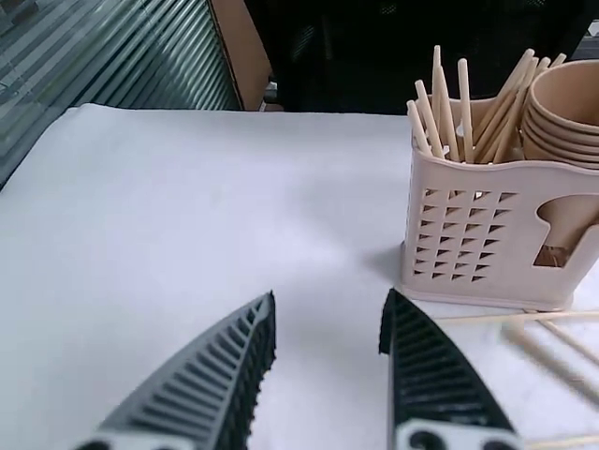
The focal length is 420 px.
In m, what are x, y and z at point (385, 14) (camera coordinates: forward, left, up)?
(0.606, -0.122, 0.303)

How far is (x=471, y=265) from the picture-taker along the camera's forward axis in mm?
323

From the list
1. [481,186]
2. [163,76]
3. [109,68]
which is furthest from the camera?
[163,76]

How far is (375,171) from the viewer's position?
18.40 inches

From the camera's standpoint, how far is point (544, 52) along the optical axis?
1.970 ft

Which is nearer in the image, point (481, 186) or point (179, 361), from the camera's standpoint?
point (179, 361)

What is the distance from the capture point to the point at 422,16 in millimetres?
597

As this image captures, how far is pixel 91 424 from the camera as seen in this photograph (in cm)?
34.0

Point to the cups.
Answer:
(565,118)

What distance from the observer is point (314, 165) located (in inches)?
19.13

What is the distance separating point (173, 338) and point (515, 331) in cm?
28.7

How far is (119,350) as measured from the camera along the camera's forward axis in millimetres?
376

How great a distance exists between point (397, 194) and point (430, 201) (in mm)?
162

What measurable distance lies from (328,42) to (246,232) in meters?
0.390

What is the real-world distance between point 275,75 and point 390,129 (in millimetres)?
336

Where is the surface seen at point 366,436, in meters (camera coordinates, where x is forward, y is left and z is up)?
(0.309, -0.048, -0.152)

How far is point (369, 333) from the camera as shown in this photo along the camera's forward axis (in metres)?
0.356

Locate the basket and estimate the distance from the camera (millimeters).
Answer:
(487, 234), 295 millimeters

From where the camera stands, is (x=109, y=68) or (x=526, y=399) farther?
(x=109, y=68)
